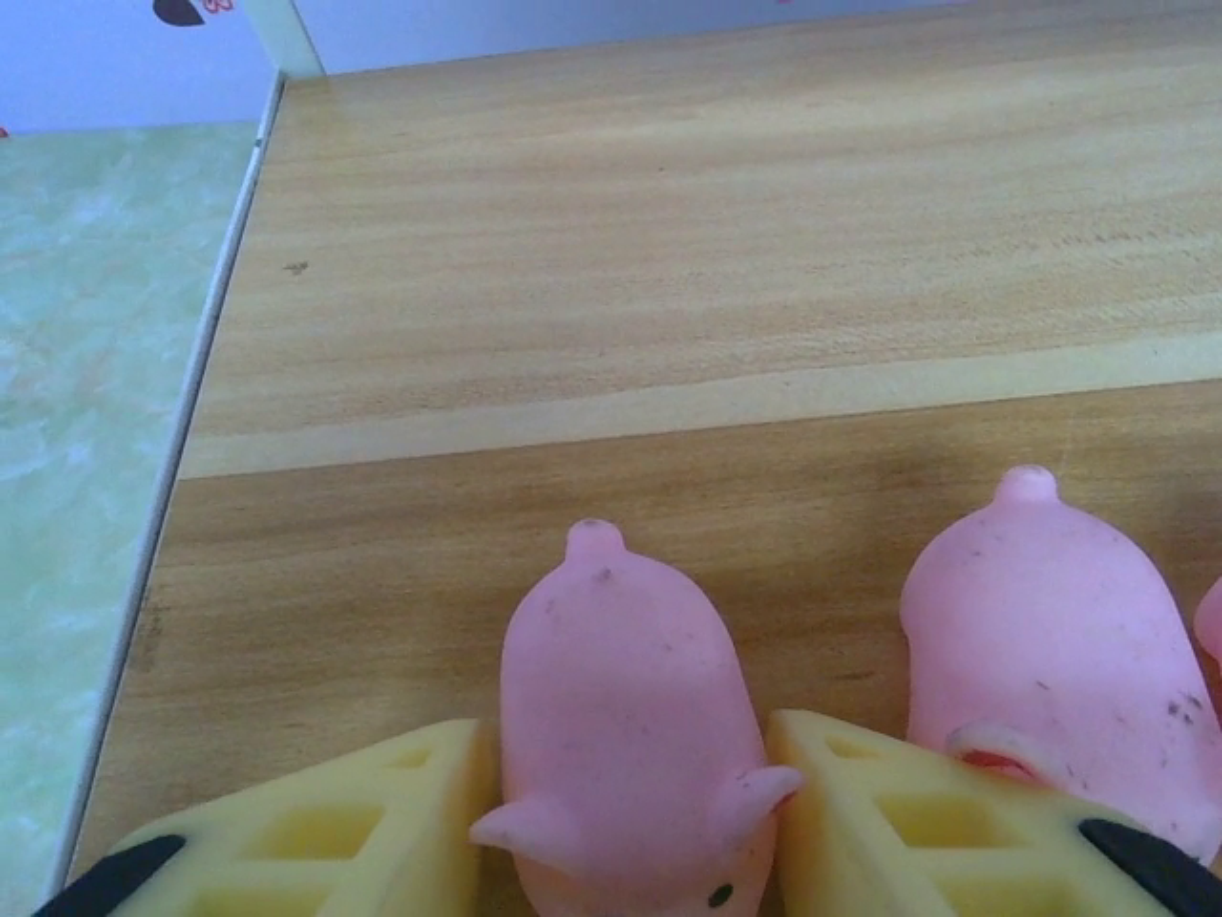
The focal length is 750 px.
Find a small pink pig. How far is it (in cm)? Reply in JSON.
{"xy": [621, 698], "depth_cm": 7.8}
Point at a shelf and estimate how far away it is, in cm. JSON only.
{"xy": [669, 287], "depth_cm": 14.2}
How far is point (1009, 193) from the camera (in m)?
0.148
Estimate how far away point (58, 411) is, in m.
0.345
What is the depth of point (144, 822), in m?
0.099
